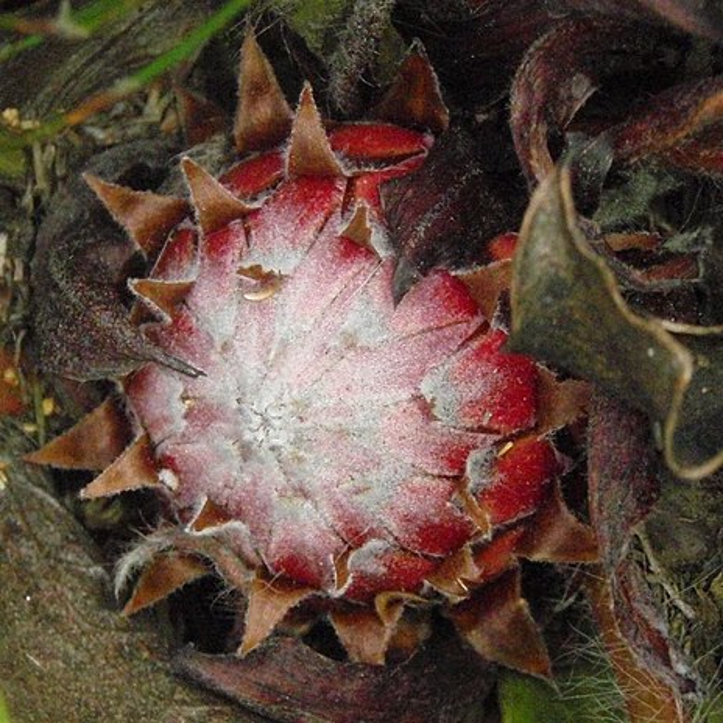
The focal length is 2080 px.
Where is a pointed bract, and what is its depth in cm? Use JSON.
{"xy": [259, 103], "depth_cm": 25.3}
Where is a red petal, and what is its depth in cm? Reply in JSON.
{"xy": [485, 387], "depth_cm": 23.3}
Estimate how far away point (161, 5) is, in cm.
27.7
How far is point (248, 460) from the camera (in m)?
0.232
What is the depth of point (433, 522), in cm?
23.5
